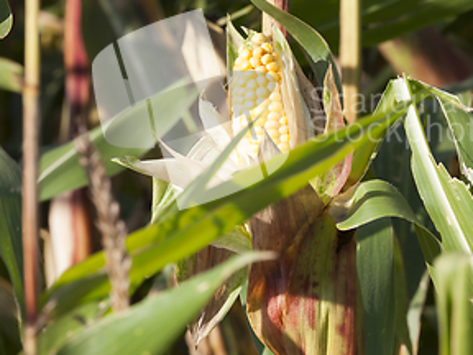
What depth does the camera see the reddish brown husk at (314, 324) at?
about 20.0 inches

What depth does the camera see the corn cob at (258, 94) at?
about 21.3 inches

